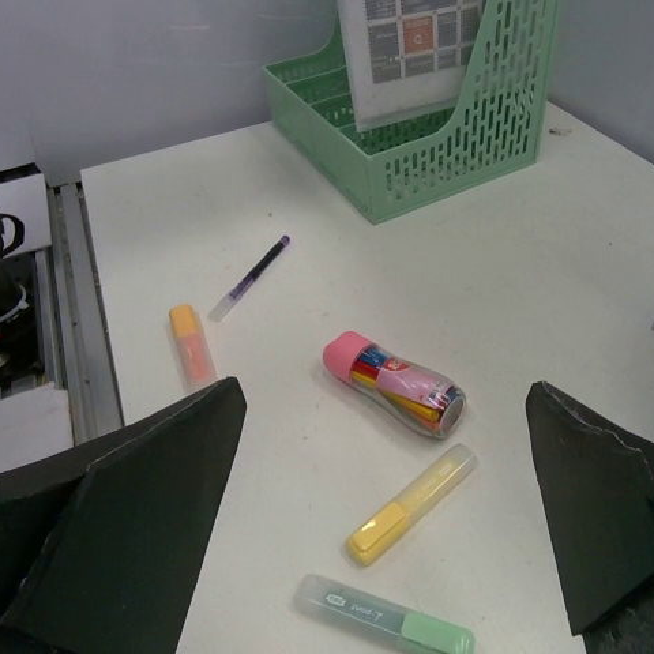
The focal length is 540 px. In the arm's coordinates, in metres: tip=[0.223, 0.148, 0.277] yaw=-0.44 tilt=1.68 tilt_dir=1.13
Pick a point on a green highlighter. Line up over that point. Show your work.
Green highlighter: at (413, 632)
Where the gripper would land: below the image
Gap right in the image ≈ 0.009 m
Gap up in the image ≈ 0.009 m
Image right, in the arm's axes = (cos(yaw), sin(yaw)) = (cos(-0.44), sin(-0.44)) = (0.905, -0.426)
Image up, in the arm's axes = (-sin(yaw), cos(yaw)) = (0.426, 0.905)
Move = gap right × image right + gap up × image up = 0.009 × (0.905, -0.426) + 0.009 × (0.426, 0.905) = (0.012, 0.004) m
Target = tip + move = (0.223, 0.148) + (0.012, 0.004) = (0.235, 0.152) m
Distance to move = √(0.012² + 0.004²) = 0.013 m
Lined up before moving (within 0.02 m)? 0.013 < 0.02, so yes
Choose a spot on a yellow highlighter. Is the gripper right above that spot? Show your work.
Yellow highlighter: at (383, 530)
Where the gripper would land: below the image
Gap right in the image ≈ -0.012 m
Gap up in the image ≈ 0.074 m
Image right, in the arm's axes = (cos(yaw), sin(yaw)) = (cos(-0.44), sin(-0.44)) = (0.905, -0.426)
Image up, in the arm's axes = (-sin(yaw), cos(yaw)) = (0.426, 0.905)
Move = gap right × image right + gap up × image up = -0.012 × (0.905, -0.426) + 0.074 × (0.426, 0.905) = (0.021, 0.072) m
Target = tip + move = (0.223, 0.148) + (0.021, 0.072) = (0.244, 0.220) m
Distance to move = √(0.021² + 0.072²) = 0.075 m
Lined up (within 0.02 m)? 0.075 ≥ 0.02, so no
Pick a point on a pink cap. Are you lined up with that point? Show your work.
Pink cap: at (344, 350)
Where the gripper would land: below the image
Gap right in the image ≈ -0.049 m
Gap up in the image ≈ 0.222 m
Image right, in the arm's axes = (cos(yaw), sin(yaw)) = (cos(-0.44), sin(-0.44)) = (0.905, -0.426)
Image up, in the arm's axes = (-sin(yaw), cos(yaw)) = (0.426, 0.905)
Move = gap right × image right + gap up × image up = -0.049 × (0.905, -0.426) + 0.222 × (0.426, 0.905) = (0.050, 0.222) m
Target = tip + move = (0.223, 0.148) + (0.050, 0.222) = (0.273, 0.370) m
Distance to move = √(0.050² + 0.222²) = 0.228 m
Lined up (within 0.02 m)? 0.228 ≥ 0.02, so no
